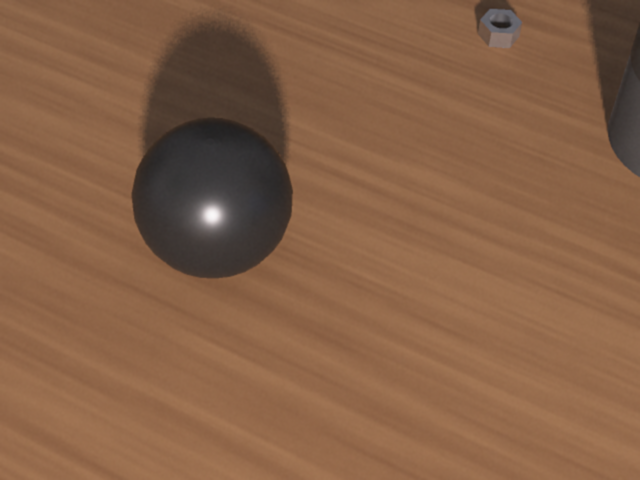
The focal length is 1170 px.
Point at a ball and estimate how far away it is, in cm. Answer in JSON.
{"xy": [212, 198], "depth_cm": 38.4}
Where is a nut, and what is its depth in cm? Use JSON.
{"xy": [499, 28], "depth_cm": 50.9}
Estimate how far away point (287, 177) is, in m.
0.41
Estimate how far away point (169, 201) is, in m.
0.39
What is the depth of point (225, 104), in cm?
48.4
